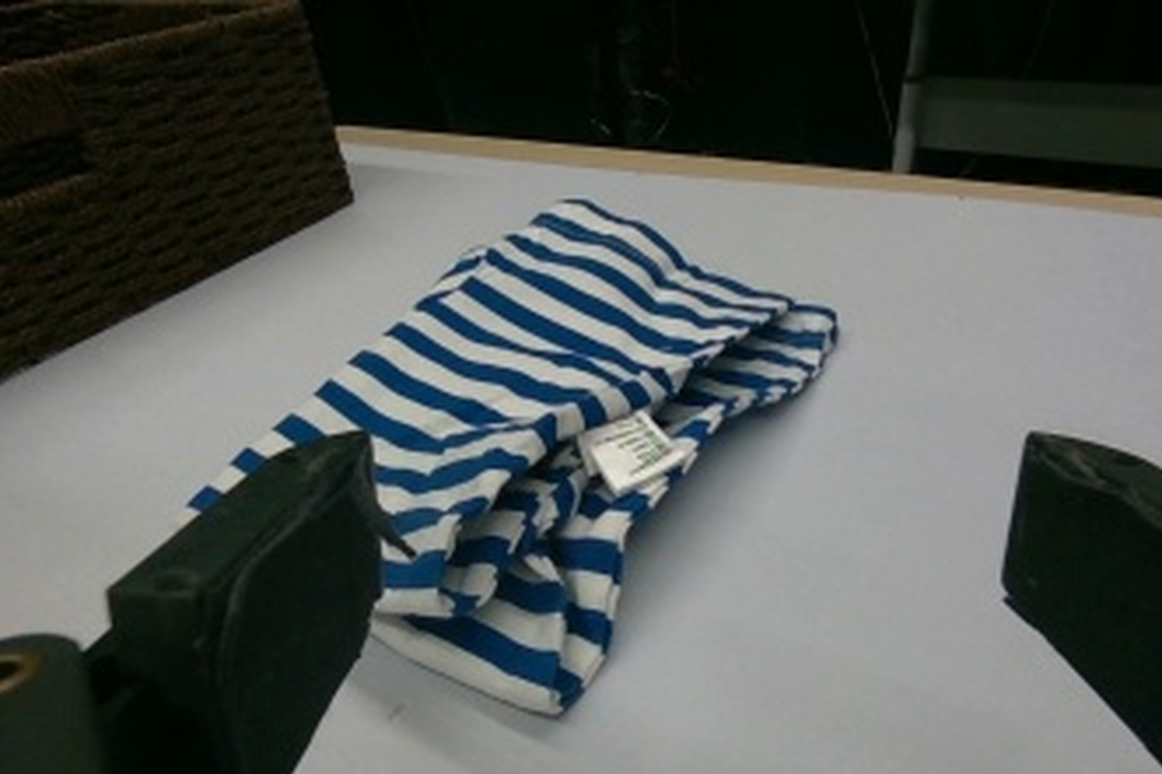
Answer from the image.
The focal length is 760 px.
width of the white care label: 1.0 inches
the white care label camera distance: 8.9 inches
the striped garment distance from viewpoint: 11.5 inches
